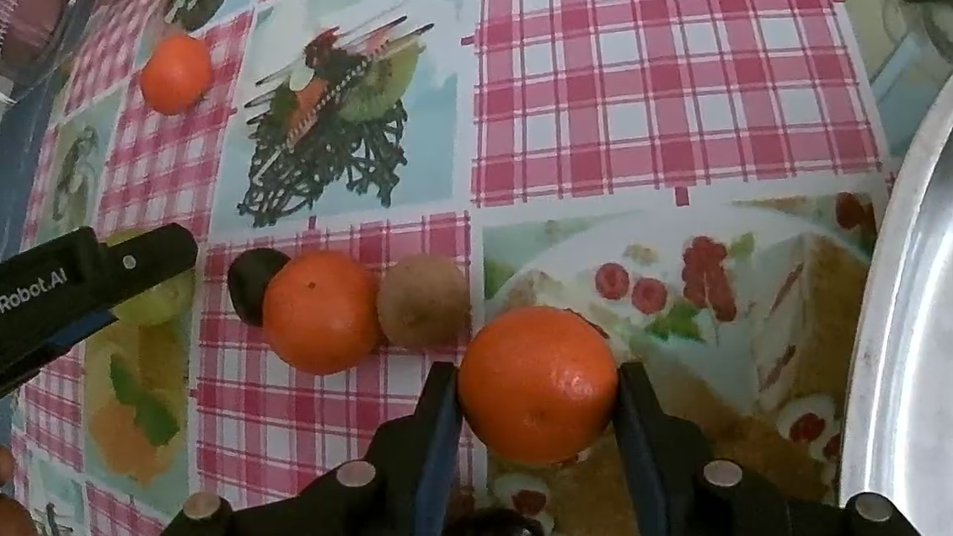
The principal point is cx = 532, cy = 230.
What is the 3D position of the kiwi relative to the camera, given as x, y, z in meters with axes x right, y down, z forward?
[-0.027, 0.014, 0.126]
